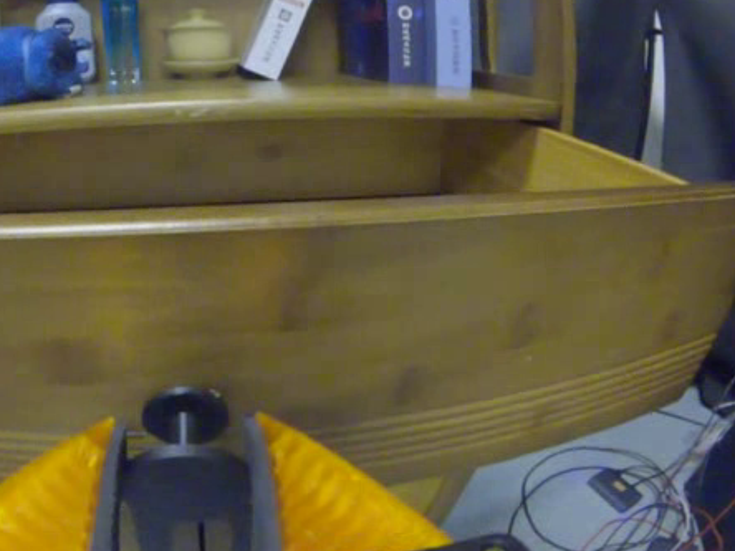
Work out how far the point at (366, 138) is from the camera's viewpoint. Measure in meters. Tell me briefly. Roughly 0.448 metres.
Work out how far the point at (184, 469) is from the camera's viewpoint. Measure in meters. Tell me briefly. Roughly 0.119 metres.
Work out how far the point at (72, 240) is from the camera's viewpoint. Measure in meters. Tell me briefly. Roughly 0.115 metres.
